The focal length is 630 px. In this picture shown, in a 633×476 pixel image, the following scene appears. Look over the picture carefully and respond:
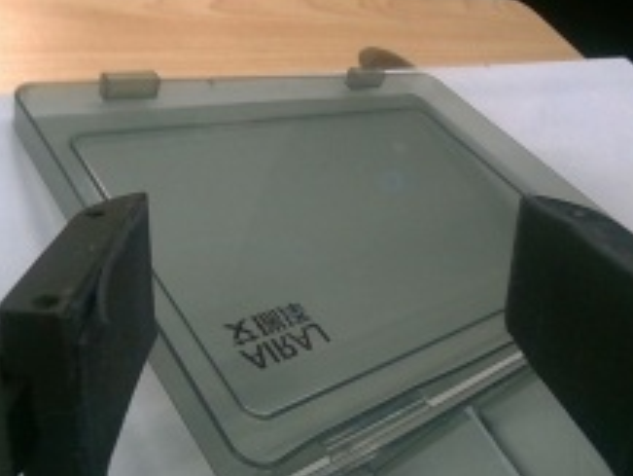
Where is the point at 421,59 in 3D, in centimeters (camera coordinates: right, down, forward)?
(6.4, -11.1, 39.7)

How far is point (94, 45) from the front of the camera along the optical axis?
262 millimetres

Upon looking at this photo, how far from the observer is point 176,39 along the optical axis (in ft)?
0.96

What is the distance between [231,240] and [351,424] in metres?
0.08

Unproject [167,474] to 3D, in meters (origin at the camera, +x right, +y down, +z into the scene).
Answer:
(-0.035, 0.055, 0.146)

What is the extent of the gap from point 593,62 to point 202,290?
0.40m

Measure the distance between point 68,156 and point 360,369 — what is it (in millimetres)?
107

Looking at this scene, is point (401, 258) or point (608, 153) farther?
point (608, 153)

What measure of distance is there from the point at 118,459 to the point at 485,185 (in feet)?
0.66

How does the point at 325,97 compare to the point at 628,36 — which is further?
the point at 628,36

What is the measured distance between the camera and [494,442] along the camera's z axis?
0.651 ft

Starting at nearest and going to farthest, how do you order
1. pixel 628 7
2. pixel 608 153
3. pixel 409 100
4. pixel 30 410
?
pixel 30 410
pixel 409 100
pixel 608 153
pixel 628 7

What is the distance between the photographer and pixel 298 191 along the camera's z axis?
0.23 m

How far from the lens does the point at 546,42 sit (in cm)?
50.9

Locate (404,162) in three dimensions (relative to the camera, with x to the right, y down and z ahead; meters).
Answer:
(0.036, -0.032, 0.268)

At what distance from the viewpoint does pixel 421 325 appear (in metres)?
0.21

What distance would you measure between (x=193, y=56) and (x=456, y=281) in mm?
158

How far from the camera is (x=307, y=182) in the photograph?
233 millimetres

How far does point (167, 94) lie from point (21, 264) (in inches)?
3.57

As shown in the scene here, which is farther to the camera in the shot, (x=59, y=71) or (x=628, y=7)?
(x=628, y=7)

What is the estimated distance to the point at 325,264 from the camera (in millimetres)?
211

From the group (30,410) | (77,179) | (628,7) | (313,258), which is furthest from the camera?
(628,7)

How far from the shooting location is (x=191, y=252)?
0.614 ft
